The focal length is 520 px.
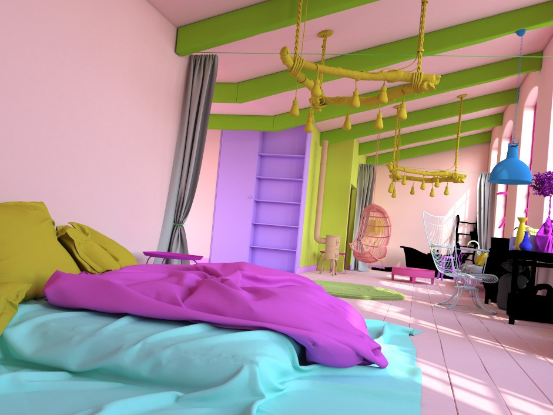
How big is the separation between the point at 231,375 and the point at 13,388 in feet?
2.92

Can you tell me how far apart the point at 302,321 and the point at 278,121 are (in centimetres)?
733

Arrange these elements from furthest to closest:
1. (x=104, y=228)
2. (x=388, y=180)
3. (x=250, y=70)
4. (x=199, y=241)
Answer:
1. (x=388, y=180)
2. (x=199, y=241)
3. (x=250, y=70)
4. (x=104, y=228)

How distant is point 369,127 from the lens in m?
11.3

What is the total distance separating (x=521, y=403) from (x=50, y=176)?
139 inches

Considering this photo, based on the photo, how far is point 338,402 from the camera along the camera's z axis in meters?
2.38

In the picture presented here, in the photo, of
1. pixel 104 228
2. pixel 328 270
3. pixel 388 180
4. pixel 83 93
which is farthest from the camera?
pixel 388 180

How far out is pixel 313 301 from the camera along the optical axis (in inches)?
130

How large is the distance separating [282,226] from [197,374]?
8.37m

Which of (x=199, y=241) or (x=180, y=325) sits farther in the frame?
(x=199, y=241)

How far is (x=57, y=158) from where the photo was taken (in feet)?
13.4

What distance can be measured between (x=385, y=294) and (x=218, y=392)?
17.5 ft

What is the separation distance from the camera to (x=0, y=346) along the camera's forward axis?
2476 mm

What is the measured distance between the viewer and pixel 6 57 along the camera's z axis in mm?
3535

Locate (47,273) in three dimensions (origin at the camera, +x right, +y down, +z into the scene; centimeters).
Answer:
(-138, 39, 311)

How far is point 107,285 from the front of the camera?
9.17 ft

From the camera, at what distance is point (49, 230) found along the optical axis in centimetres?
333

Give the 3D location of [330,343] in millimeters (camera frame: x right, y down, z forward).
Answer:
(282, 710, 2703)

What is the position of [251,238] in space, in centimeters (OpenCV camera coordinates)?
(-50, 63, 1063)

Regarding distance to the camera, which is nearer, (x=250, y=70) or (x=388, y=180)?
(x=250, y=70)

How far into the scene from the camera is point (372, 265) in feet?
49.8

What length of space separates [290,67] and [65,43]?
211 centimetres

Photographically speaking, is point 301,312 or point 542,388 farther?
point 542,388
